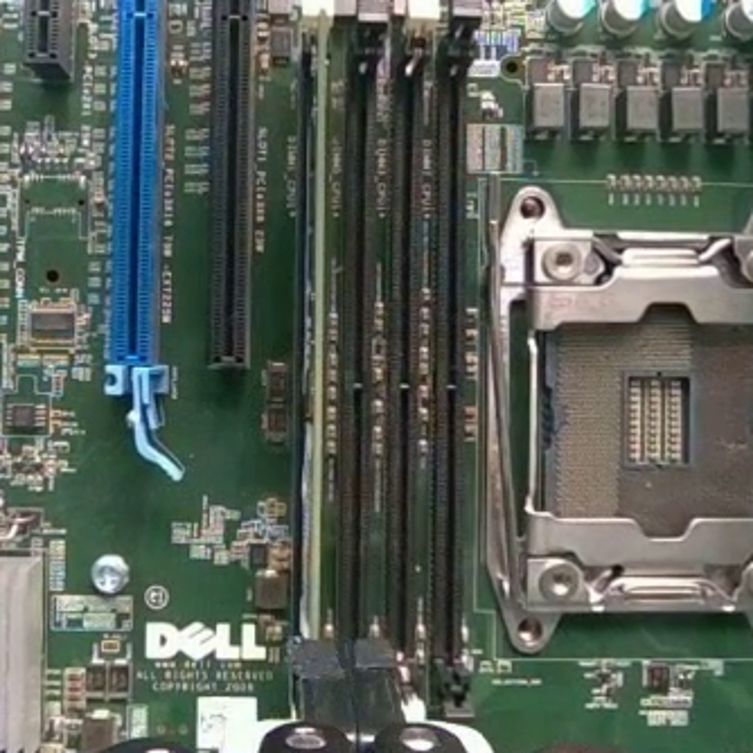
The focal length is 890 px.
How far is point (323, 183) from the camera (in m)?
0.191
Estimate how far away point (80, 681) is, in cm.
19.5
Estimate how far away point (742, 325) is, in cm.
19.8
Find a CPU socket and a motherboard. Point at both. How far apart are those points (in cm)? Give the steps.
CPU socket: pixel (666, 467), depth ≈ 19.8 cm
Motherboard: pixel (204, 235), depth ≈ 20.0 cm
Difference across the image ≈ 11.6 cm
Depth difference = 20.0 − 19.8 = 0.2 cm
Distance = √(difference across the image² + depth difference²) = √(11.6² + 0.2²) = 11.6 cm
